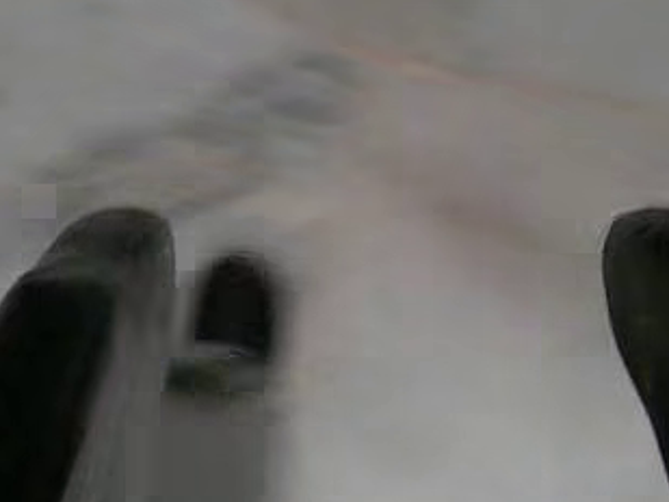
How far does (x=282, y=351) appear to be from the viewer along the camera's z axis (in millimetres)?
600

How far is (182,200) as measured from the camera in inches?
23.38

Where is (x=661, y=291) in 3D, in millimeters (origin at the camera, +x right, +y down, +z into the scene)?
(32, 4, 90)

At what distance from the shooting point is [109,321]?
0.069 m

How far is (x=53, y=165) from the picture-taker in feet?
1.951

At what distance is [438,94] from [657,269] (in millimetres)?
540

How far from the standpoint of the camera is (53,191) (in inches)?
23.33

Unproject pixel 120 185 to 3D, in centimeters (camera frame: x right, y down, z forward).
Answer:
(-14.9, -4.6, 59.3)

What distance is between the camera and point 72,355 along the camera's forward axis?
64 mm

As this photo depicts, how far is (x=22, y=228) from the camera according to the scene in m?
0.591

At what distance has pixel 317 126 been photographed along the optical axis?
60.4 cm

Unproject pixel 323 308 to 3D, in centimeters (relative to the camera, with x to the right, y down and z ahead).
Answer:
(-0.9, 3.8, 60.2)

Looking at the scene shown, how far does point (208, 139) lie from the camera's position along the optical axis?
597 millimetres

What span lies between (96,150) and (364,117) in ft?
0.617

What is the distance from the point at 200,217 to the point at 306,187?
0.248 ft

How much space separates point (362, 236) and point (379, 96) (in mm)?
99
